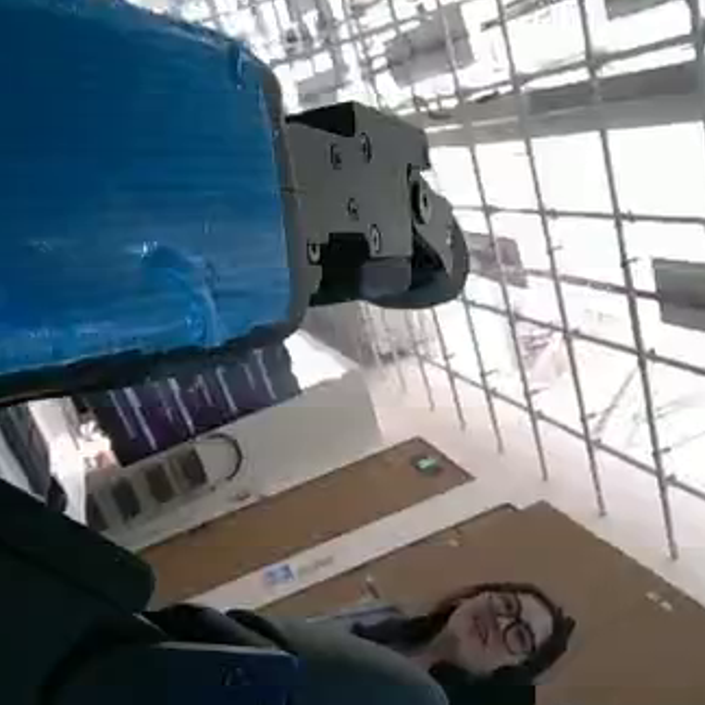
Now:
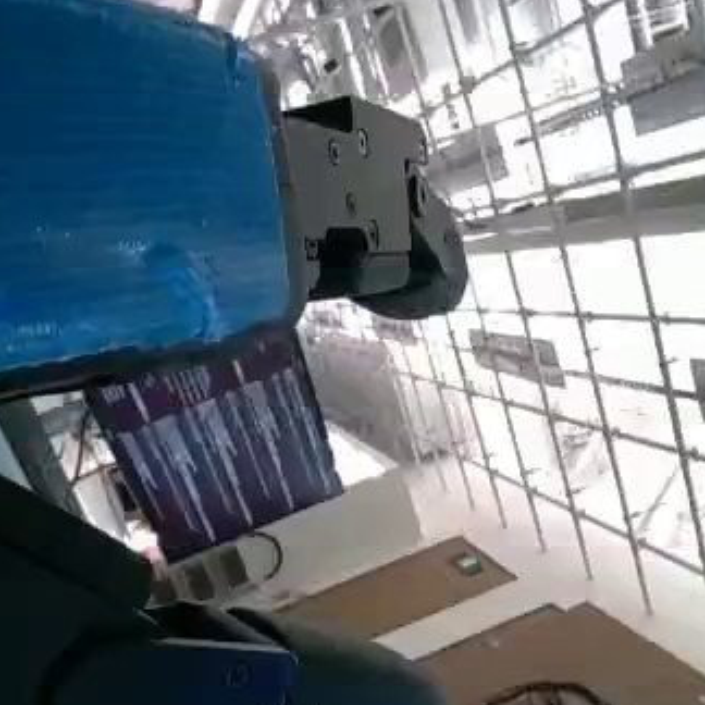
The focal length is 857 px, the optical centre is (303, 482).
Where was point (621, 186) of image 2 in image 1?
[589, 74]
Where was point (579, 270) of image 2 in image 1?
[544, 165]
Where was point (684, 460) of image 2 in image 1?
[642, 361]
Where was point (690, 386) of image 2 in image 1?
[651, 286]
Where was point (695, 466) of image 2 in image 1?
[652, 367]
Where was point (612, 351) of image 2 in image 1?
[574, 250]
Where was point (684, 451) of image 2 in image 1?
[642, 352]
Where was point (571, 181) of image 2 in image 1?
[538, 69]
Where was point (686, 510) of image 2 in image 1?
[641, 411]
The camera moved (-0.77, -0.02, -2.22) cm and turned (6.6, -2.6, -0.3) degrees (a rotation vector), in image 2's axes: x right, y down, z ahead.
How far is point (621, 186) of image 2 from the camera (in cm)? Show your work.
Same point in image 1: (589, 74)
Lens distortion: small
Corrected for the turn = (589, 74) rotated by (-6.6, 2.6, 0.3) degrees = (620, 185)
Disparity in x = 620 − 621 = -1 px, too small to triangulate
Depth ≈ 342.1 cm
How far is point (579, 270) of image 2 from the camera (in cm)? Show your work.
Same point in image 1: (544, 165)
Lens distortion: small
Corrected for the turn = (544, 165) rotated by (-6.6, 2.6, 0.3) degrees = (579, 271)
Disparity in y = 271 − 270 = 1 px, too small to triangulate
Depth ≈ 392.8 cm
